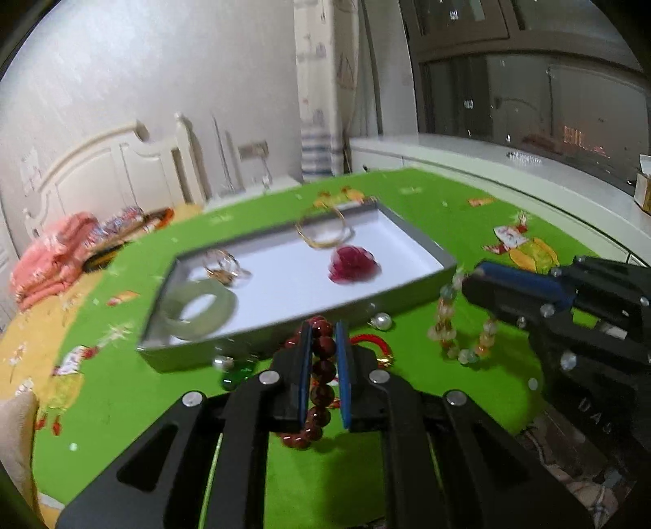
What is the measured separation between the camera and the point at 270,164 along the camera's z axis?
1413mm

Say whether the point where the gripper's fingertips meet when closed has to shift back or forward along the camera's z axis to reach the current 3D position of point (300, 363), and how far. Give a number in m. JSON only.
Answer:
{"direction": "back", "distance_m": 0.045}

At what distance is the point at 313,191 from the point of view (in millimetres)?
533

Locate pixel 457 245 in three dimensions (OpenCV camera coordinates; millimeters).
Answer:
(164, -27, 278)

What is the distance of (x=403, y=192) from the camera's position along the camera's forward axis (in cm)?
46.1

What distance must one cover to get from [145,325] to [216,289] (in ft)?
0.28

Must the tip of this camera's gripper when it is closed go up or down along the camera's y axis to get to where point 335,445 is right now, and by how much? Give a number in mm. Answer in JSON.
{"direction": "down", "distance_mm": 72}

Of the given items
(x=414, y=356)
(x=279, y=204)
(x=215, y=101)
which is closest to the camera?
(x=414, y=356)

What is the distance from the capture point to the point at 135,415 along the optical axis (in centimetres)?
13.8

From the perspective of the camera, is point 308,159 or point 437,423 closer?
point 437,423

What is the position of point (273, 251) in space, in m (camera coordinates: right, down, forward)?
(-0.066, -0.021, 0.321)

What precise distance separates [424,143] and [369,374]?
0.78 metres

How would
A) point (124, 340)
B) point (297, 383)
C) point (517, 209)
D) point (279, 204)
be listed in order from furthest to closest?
point (279, 204)
point (517, 209)
point (124, 340)
point (297, 383)

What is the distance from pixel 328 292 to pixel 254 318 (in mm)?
74

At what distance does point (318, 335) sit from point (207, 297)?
19.4cm

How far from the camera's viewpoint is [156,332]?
19.7cm

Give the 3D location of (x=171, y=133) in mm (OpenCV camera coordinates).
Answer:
(-890, -779, 1110)

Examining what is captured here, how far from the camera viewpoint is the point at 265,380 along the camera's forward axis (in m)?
0.07

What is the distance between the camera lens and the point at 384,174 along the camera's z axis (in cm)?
58.2

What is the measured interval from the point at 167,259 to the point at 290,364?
384 millimetres

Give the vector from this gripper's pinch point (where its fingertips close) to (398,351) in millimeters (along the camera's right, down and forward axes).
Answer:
(56, 28, 44)

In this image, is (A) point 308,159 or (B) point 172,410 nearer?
(B) point 172,410

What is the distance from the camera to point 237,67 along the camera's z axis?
1.04 m

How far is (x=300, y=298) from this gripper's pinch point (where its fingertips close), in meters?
0.11

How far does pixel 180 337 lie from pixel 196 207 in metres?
1.26

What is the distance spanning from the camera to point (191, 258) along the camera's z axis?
30.5 centimetres

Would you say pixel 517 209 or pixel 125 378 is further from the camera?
pixel 517 209
